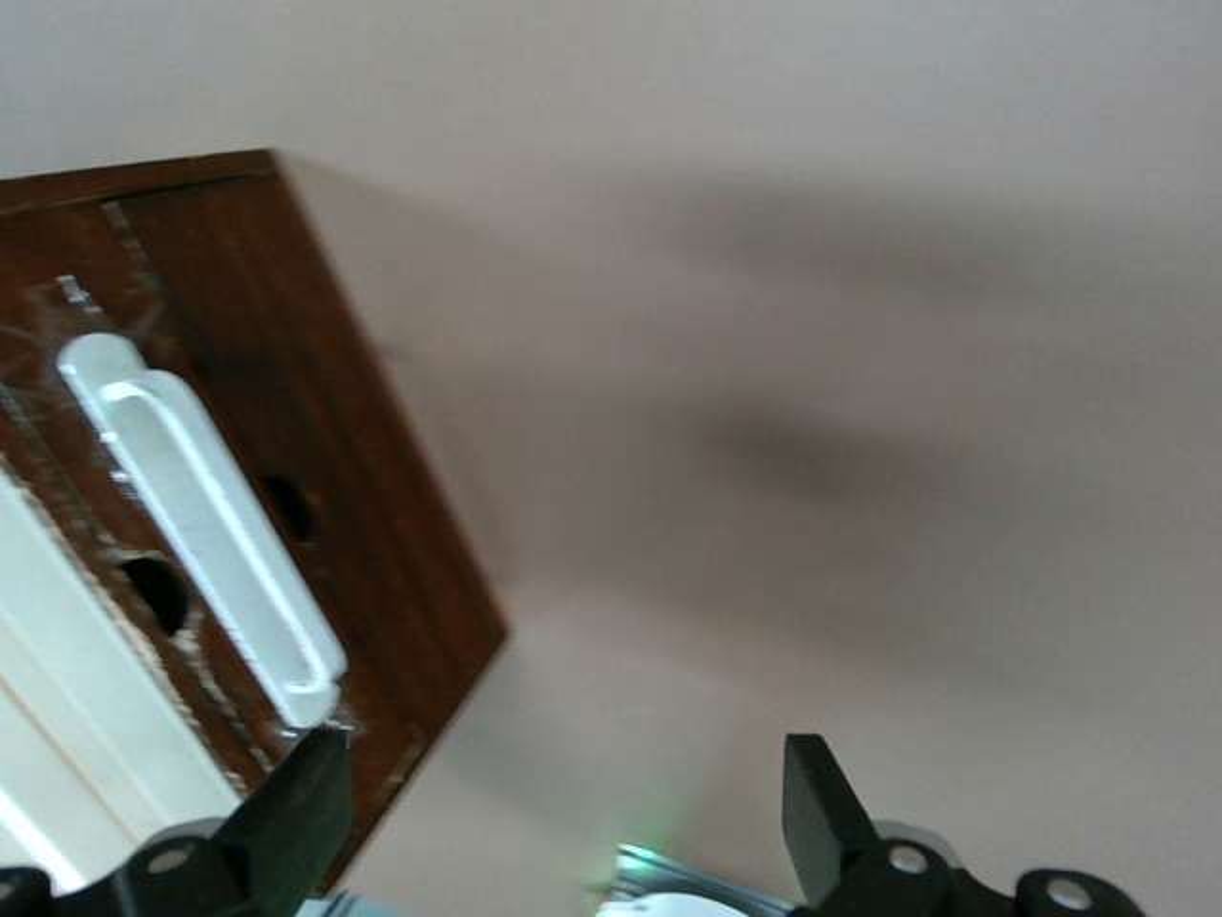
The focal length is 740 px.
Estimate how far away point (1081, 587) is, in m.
0.39
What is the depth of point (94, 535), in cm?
30.9
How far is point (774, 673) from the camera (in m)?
0.49
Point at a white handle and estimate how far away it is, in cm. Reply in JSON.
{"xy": [146, 411], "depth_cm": 32.4}
